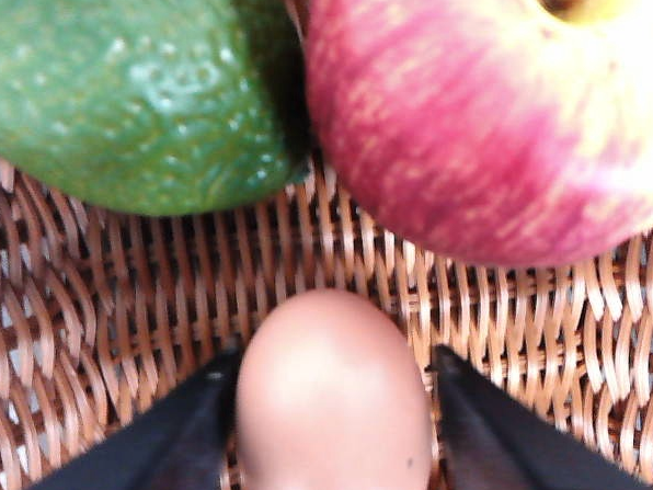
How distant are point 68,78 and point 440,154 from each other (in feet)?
0.173

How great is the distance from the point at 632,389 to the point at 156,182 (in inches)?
4.82

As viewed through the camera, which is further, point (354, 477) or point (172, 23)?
point (354, 477)

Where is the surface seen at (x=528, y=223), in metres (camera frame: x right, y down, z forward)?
(0.025, -0.003, 0.060)

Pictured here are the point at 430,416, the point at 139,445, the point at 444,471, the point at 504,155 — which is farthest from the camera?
the point at 444,471

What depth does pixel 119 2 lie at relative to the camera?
0.069 metres

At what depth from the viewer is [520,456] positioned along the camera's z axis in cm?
7.7

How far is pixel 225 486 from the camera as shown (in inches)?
5.50

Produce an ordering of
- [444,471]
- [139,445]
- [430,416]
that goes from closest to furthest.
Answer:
[139,445]
[430,416]
[444,471]

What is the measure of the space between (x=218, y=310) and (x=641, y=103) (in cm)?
10.4

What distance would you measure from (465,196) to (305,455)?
60mm

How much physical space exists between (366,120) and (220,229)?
7.3cm

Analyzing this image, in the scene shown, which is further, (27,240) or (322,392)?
(27,240)

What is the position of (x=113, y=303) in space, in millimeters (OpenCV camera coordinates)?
(-54, 15, 129)

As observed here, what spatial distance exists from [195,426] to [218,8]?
0.230ft

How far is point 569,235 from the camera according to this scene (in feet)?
0.202

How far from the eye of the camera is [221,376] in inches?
4.22

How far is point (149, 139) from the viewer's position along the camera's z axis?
78mm

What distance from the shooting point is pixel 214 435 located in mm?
102

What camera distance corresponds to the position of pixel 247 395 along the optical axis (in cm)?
10.2

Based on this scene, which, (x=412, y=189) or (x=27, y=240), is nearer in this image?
(x=412, y=189)

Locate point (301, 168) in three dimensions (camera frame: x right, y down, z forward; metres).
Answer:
(-0.005, -0.015, 0.100)

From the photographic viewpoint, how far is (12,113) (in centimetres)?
7.3
